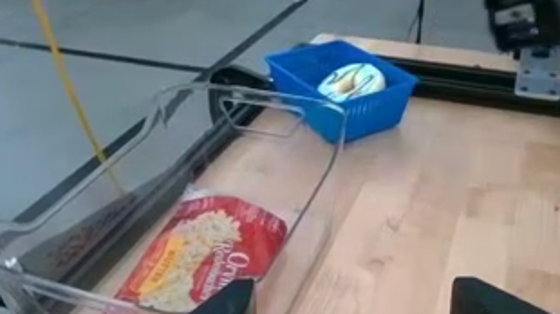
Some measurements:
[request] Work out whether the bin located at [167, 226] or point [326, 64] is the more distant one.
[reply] The more distant is point [326, 64].
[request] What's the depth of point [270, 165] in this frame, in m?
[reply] 0.595 m or so.
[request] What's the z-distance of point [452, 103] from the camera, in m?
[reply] About 0.695 m from the camera.
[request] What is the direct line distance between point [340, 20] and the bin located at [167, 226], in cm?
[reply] ~308.8 cm
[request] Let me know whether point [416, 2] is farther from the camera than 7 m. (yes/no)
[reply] no
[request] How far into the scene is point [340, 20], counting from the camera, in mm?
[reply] 3420 mm from the camera.
